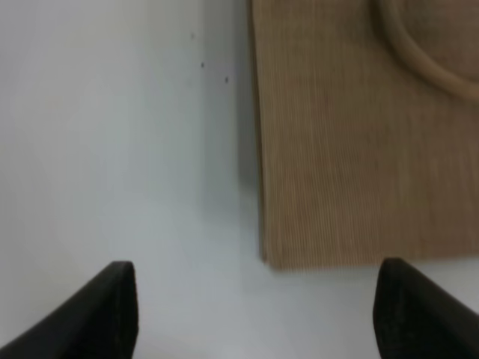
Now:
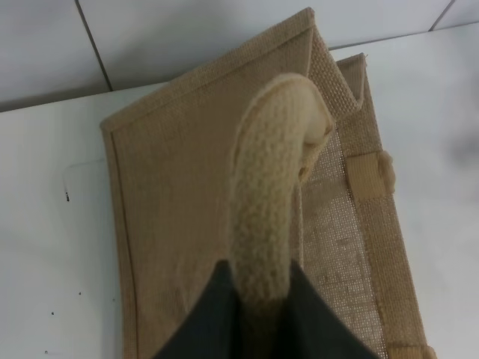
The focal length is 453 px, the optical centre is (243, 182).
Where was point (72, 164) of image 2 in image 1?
out of view
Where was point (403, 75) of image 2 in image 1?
out of view
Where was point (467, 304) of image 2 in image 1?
out of view
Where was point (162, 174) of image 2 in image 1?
out of view
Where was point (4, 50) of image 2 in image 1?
out of view
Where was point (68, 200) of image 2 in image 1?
out of view
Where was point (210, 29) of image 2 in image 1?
out of view
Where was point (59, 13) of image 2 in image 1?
out of view
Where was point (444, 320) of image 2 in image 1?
out of view
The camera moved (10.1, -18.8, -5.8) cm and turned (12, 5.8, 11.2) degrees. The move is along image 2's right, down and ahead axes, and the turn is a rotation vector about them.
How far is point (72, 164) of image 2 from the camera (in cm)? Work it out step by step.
In image 1: out of view, so can't triangulate
Estimated depth ~ 48.5 cm
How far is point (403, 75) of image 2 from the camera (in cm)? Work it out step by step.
In image 1: out of view, so can't triangulate
Estimated depth ~ 53.7 cm
